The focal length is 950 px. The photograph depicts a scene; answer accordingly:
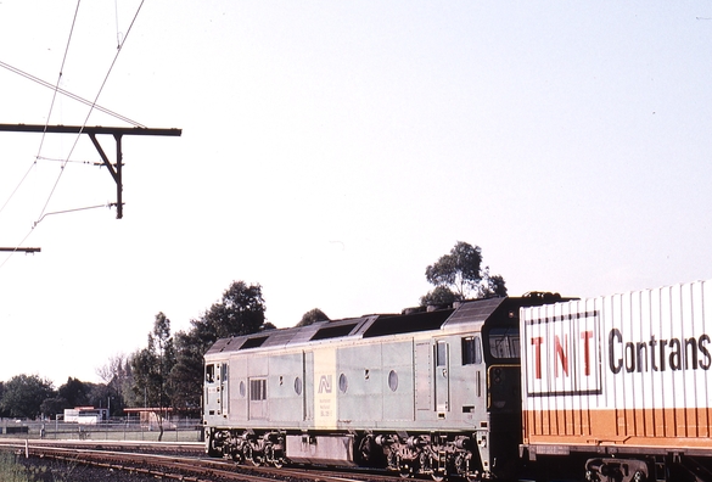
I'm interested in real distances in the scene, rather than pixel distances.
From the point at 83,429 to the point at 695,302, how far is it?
6817 cm

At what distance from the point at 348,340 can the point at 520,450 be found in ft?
22.5

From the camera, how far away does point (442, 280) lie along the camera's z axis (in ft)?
242

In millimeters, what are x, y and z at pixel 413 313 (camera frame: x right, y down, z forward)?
(1479, 1876, 24559)

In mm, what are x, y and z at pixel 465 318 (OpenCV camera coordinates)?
(2526, 1786, 21911)

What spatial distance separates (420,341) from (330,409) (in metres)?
4.56

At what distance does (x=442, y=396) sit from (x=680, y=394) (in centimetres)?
666

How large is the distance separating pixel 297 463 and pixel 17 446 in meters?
24.5

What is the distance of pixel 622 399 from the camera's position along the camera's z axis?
17.9 m

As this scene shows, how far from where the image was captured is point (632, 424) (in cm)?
1760

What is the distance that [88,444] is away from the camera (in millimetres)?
49109

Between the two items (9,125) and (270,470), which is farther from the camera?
(270,470)

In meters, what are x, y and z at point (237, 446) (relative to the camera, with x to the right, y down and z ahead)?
(-4.07, 7.08, 32.60)

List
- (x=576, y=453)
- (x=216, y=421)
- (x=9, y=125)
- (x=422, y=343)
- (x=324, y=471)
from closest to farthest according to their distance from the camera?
(x=9, y=125), (x=576, y=453), (x=422, y=343), (x=324, y=471), (x=216, y=421)

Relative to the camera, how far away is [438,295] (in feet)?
233

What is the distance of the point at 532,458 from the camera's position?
19.9 meters

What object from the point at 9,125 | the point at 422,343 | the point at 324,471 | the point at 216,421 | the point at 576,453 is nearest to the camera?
the point at 9,125

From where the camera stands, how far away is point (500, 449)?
20.9 meters

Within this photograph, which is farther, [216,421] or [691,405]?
[216,421]

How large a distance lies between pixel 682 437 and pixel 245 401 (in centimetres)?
1781

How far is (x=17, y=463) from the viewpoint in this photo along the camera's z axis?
31628 millimetres

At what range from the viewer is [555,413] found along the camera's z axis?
19.4 metres

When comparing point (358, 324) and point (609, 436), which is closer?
point (609, 436)
